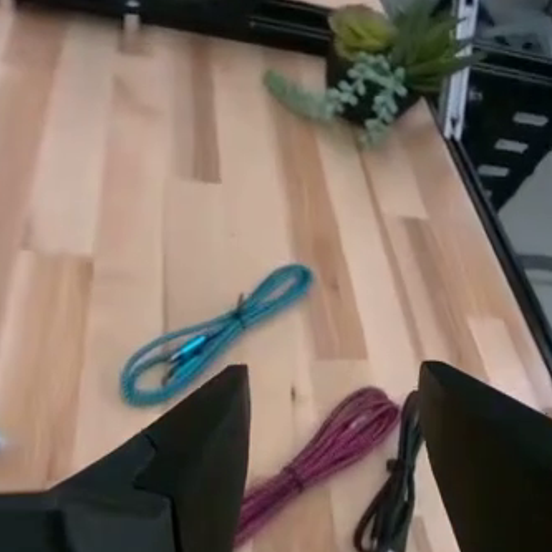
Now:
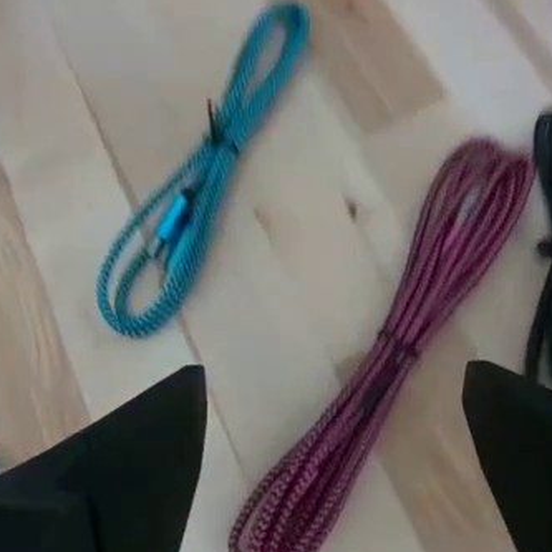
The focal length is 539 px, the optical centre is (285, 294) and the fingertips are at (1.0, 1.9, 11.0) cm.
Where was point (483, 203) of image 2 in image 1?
[367, 423]
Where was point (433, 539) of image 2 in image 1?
out of view
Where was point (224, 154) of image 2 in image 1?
[237, 326]
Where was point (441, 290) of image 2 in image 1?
[328, 459]
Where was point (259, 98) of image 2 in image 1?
[268, 307]
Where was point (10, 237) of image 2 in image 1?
[76, 306]
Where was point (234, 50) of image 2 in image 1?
[263, 276]
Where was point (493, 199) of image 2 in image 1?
[373, 423]
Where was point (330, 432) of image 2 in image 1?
[243, 506]
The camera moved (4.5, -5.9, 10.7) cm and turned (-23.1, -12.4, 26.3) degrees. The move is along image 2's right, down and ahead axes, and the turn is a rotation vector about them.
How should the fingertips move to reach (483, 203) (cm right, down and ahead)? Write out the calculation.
Same point in image 1: (367, 423)
Lens distortion: small
With the camera's turn undone = (367, 423) rotated by (23.1, 12.4, -26.3) degrees = (492, 129)
Parallax in y = 129 - 203 = -74 px
Pixels from centre = 129 - 294 = -165 px
Depth = (focal length * move down - pixels from centre * move ahead) / parallax = (539 * (-5.9) - (-165) * 10.7) / (-74) = (-3180.1 - (-1765.5)) / (-74) = -1414.6 / (-74) = 19.1 cm
Right of the camera = (x - centre x) * depth / focal length = (483 - 285) * 19.1 / 539 = 7.0 cm
Down from the camera = (y - centre y) * depth / focal length = (203 - 294) * 19.1 / 539 = -3.2 cm
Offset = (right, down, depth) - fingertips = (7.0, -3.2, 19.1) - (1.0, 1.9, 11.0) = (6.0, -5.1, 8.1) cm
Is that point where the fingertips would close? no
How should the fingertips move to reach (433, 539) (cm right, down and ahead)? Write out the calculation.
Same point in image 1: out of view, so can't triangulate
Depth by eye ~ 17.0 cm
Right of the camera = (x - centre x) * depth / focal length = (433 - 285) * 17.0 / 539 = 4.7 cm
Down from the camera = (y - centre y) * depth / focal length = (539 - 294) * 17.0 / 539 = 7.7 cm
Offset = (right, down, depth) - fingertips = (4.7, 7.7, 17.0) - (1.0, 1.9, 11.0) = (3.7, 5.8, 6.0) cm
Is that point where the fingertips would close? no
